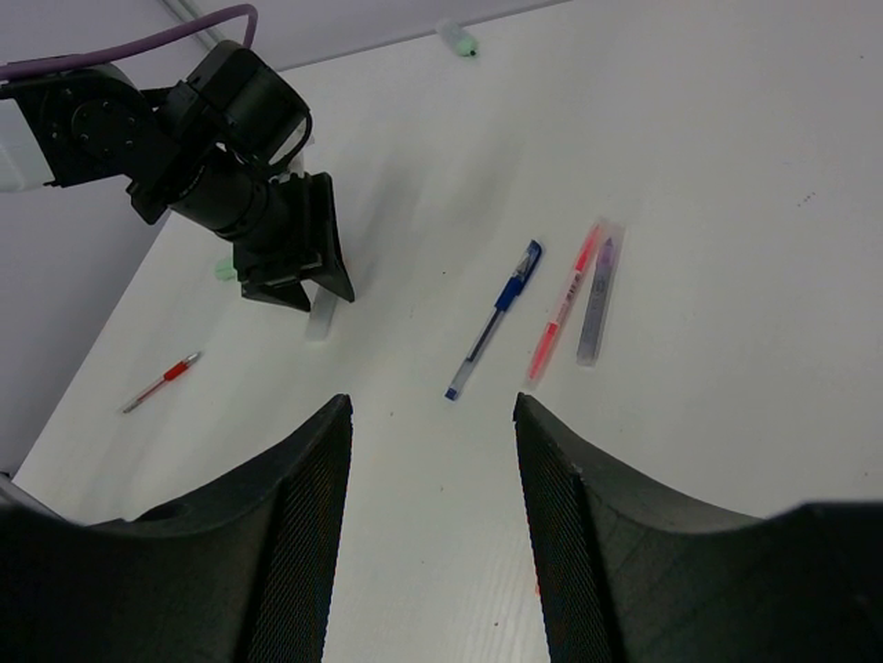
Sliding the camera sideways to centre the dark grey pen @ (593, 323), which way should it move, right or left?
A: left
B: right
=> B
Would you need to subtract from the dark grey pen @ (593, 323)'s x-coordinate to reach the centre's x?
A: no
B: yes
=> B
